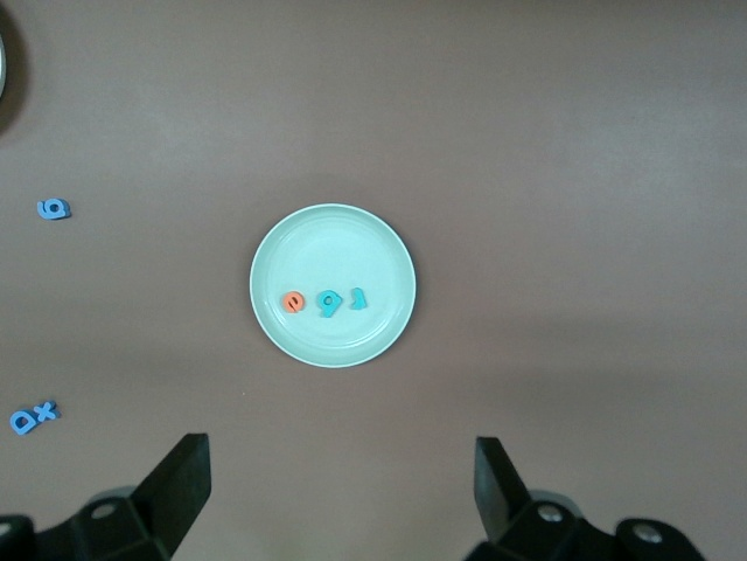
[request] Give your best guess for how wide the green plate is. Answer in cm.
[reply] 19.9 cm
[request] Find the distance between the green plate and the camera. Answer in cm.
[reply] 55.2 cm
